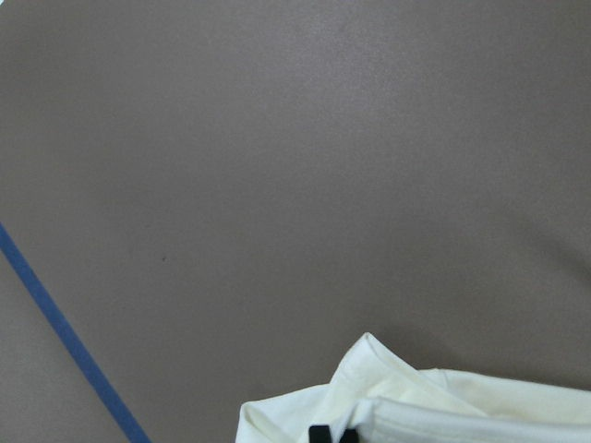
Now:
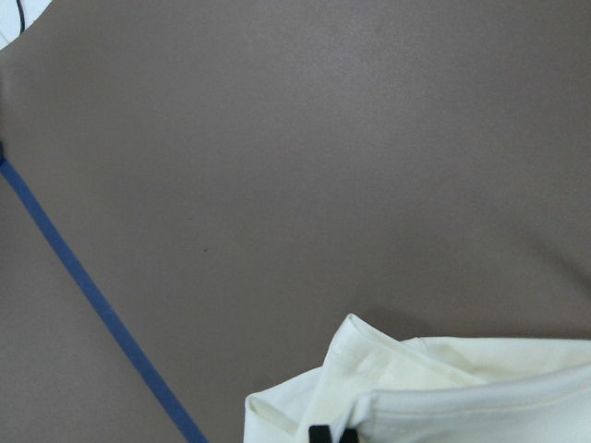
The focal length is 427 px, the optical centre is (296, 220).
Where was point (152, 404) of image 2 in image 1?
[109, 420]
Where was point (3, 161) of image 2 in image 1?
out of view
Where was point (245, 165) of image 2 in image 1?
[203, 168]
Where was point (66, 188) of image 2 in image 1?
[18, 193]
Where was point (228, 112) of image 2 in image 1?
[186, 112]
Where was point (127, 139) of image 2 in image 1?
[82, 141]
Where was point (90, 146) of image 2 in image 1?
[43, 148]
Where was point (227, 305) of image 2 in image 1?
[185, 315]
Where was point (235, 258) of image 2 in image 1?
[193, 266]
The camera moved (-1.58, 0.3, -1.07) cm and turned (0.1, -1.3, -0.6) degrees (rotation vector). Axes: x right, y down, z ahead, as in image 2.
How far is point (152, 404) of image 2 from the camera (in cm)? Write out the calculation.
Same point in image 1: (109, 420)
Lens distortion: small
With the camera's turn undone = (109, 420) rotated by (-0.1, 1.3, 0.6) degrees = (118, 417)
Parallax in x = 118 - 152 = -34 px
Pixels from centre = 118 - 296 = -178 px
Depth = (focal length * move right - pixels from centre * move ahead) / parallax = (427 * (-1.58) - (-178) * (-1.07)) / (-34) = (-674.66 - 190.46) / (-34) = -865.12 / (-34) = 25.4 cm
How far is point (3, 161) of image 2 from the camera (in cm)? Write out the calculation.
Same point in image 1: out of view, so can't triangulate
Depth: about 29.9 cm
